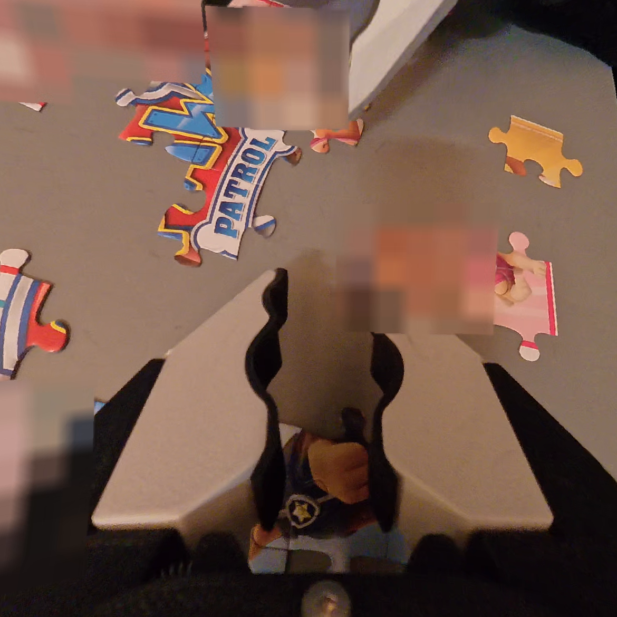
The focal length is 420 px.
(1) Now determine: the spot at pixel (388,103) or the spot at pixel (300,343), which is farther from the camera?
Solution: The spot at pixel (388,103).
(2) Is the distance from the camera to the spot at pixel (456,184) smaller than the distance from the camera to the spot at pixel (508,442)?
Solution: No.
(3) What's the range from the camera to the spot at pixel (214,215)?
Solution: Around 0.182 m.
